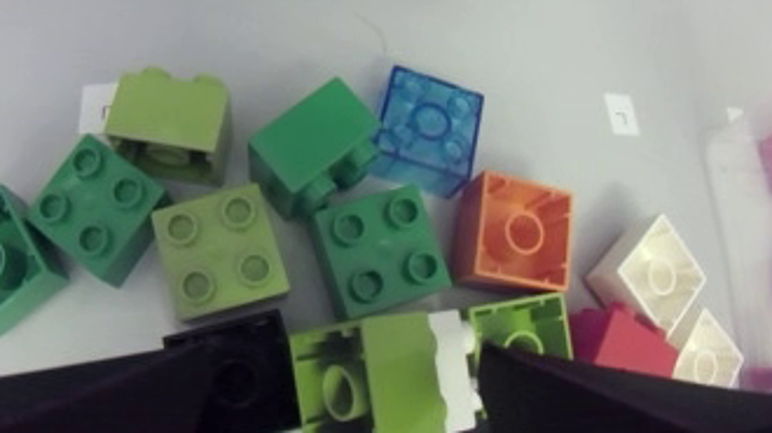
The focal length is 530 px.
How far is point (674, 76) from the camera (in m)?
0.211
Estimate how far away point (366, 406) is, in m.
0.113
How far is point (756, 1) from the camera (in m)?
0.249
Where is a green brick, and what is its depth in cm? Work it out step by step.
Pixel: (218, 246)
Opposite edges: (204, 198), (234, 306)
Span in the image = sqrt((234 - 204)^2 + (306 - 198)^2) = 112 px
Physical span ≈ 3.1 cm
Depth = focal length * physical span / span in the image = 530 * 3.1 / 112 = 14.7 cm
